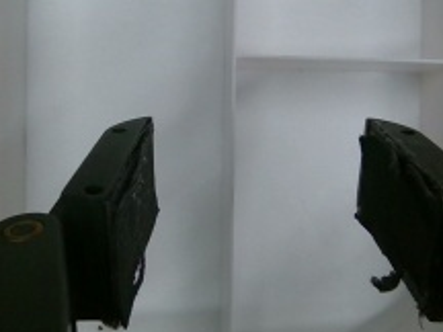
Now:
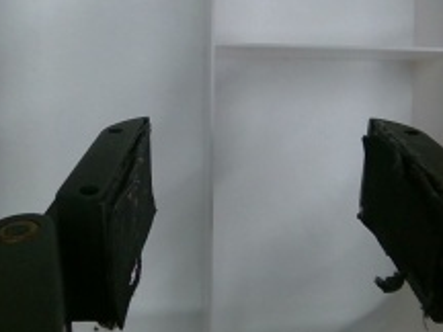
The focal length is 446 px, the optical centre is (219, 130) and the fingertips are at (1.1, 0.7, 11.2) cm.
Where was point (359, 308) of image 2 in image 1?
[370, 308]
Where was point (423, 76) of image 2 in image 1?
[430, 87]
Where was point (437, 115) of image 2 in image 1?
out of view
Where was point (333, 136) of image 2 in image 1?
[345, 143]
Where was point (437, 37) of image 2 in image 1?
out of view
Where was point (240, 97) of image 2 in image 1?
[260, 105]
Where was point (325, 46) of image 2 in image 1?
[337, 58]
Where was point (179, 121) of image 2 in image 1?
[199, 125]
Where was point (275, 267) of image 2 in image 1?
[291, 267]
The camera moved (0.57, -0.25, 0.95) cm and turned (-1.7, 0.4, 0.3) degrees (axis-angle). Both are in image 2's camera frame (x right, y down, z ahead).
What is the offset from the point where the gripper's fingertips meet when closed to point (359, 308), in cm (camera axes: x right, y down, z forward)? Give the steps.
Match in image 1: (370, 308)
Lens distortion: small
Without the rotation = (370, 308) rotated by (1.7, -0.4, -0.3) degrees = (366, 292)
Disparity in y = 292 - 308 = -16 px
Pixels from centre = 292 - 130 = 162 px
Depth = (focal length * move down - pixels from centre * move ahead) / disparity = (446 * (-0.25) - 162 * 0.95) / (-16) = (-111.5 - 153.9) / (-16) = -265.4 / (-16) = 16.6 cm
Right of the camera = (x - centre x) * depth / focal length = (359 - 219) * 16.6 / 446 = 5.2 cm
Down from the camera = (y - centre y) * depth / focal length = (308 - 130) * 16.6 / 446 = 6.6 cm
Offset = (right, down, depth) - fingertips = (5.2, 6.6, 16.6) - (1.1, 0.7, 11.2) = (4.1, 5.9, 5.4) cm
Would the fingertips close on that exact spot? no
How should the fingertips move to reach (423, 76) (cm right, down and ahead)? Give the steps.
Match in image 1: (430, 87)
Lens distortion: small
Without the rotation = (430, 87) rotated by (1.7, -0.4, -0.3) degrees = (427, 73)
Disparity in x = 427 - 423 = 4 px, too small to triangulate
Depth by eye: about 15.8 cm
Right of the camera = (x - centre x) * depth / focal length = (423 - 219) * 15.8 / 446 = 7.2 cm
Down from the camera = (y - centre y) * depth / focal length = (76 - 130) * 15.8 / 446 = -1.9 cm
Offset = (right, down, depth) - fingertips = (7.2, -1.9, 15.8) - (1.1, 0.7, 11.2) = (6.1, -2.6, 4.6) cm
Would the fingertips close on that exact spot? no
